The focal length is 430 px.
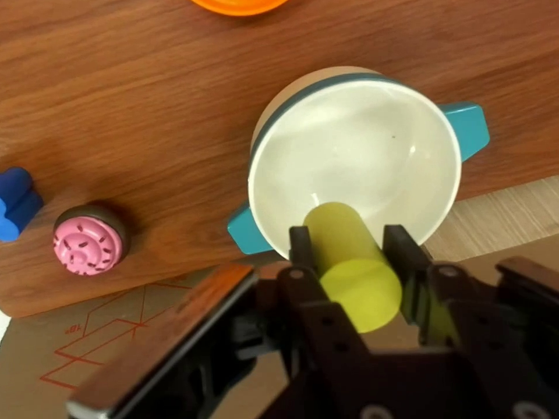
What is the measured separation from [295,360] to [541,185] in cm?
30.5

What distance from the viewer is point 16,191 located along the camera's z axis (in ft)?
0.907

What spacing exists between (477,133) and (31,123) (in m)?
0.279

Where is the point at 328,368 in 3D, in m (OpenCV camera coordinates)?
(0.010, 0.031, 0.084)

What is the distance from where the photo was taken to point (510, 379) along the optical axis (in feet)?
0.251

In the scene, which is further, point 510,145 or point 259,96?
point 510,145

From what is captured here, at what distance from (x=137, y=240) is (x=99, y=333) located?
9.4cm

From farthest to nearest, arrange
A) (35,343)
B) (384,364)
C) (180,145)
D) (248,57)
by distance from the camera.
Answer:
1. (35,343)
2. (180,145)
3. (248,57)
4. (384,364)

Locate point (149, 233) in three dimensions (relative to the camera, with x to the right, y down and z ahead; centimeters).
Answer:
(-10.0, 1.8, 32.6)

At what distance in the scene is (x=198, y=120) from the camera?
0.944ft

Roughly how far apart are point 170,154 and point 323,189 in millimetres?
112

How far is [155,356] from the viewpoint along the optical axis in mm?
87

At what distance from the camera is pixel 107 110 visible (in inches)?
11.06

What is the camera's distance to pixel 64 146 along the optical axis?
290 mm

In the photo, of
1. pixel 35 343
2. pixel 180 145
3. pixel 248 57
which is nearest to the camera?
pixel 248 57

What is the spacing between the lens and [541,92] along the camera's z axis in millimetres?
295

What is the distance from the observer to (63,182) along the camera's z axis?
0.992ft

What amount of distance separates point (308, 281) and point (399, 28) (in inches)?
8.28

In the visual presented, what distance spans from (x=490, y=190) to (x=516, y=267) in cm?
23.5

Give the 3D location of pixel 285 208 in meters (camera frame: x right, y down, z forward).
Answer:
(0.004, -0.001, 0.296)

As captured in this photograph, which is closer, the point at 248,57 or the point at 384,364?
the point at 384,364

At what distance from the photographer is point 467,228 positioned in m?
0.342

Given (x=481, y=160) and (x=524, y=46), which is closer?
(x=524, y=46)
